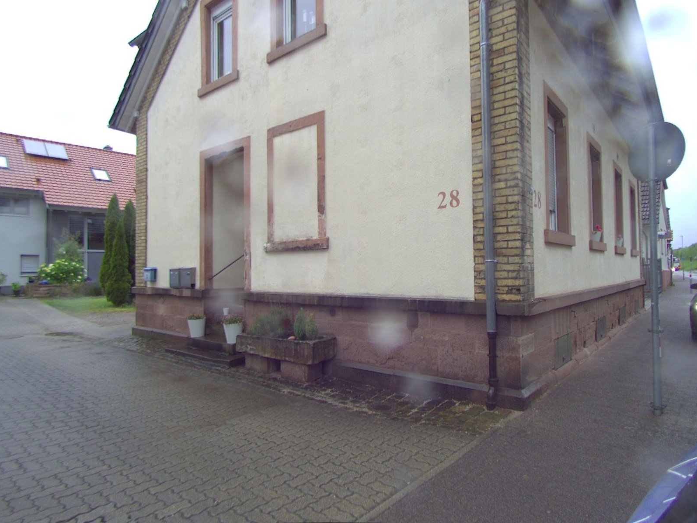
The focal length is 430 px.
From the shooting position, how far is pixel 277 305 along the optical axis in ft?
23.7

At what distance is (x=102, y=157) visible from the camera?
30539mm

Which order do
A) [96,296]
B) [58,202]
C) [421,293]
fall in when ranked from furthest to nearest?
[58,202], [96,296], [421,293]

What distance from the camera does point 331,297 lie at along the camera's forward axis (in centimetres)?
635

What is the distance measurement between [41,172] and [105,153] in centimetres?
636

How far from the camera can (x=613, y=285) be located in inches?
341

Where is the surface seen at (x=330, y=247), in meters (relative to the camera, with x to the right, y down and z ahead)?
(-0.27, -0.20, 6.52)

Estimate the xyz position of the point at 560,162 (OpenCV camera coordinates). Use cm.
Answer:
(320, -144, 663)

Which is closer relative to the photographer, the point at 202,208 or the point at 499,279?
the point at 499,279

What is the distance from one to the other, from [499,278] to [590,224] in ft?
13.1

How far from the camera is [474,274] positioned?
5.12m

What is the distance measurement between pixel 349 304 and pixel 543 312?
2.48 metres

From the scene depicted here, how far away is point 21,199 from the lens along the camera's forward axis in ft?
84.0

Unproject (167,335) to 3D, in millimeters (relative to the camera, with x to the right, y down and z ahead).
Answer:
(-3994, 1574, 9422)

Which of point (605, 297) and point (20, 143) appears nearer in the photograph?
point (605, 297)

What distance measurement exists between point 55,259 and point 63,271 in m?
0.72

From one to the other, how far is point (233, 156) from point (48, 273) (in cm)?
1742

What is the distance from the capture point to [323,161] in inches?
259

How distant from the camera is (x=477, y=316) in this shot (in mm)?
5038

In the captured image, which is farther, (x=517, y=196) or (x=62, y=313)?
(x=62, y=313)

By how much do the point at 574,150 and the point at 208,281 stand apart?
694cm

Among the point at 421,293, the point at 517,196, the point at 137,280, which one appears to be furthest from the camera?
the point at 137,280

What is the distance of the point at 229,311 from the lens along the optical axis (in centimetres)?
894
